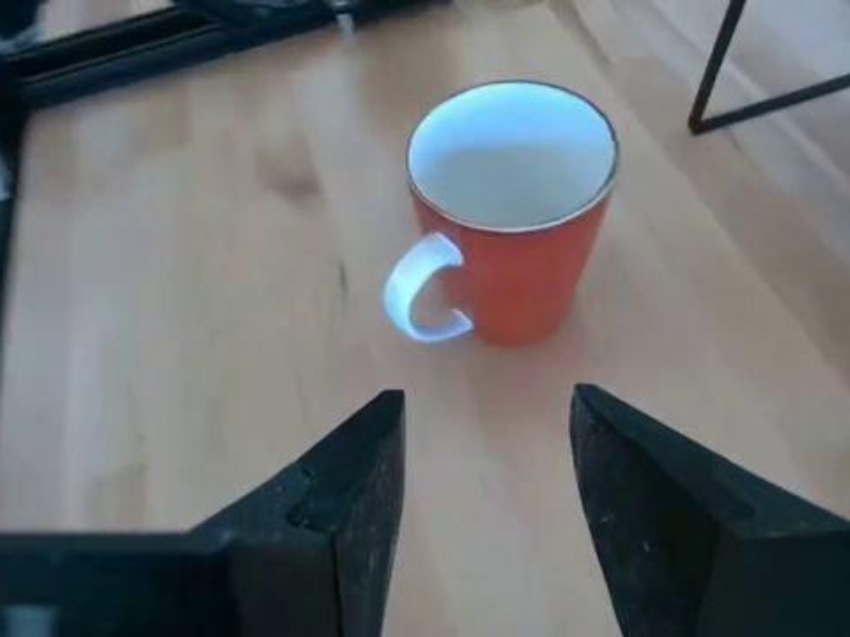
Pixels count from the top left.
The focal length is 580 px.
19 cm of clearance, enough for the mug?
Yes
How long would the mug be if I held it up to a ruler, in cm?
Roughly 13.7 cm
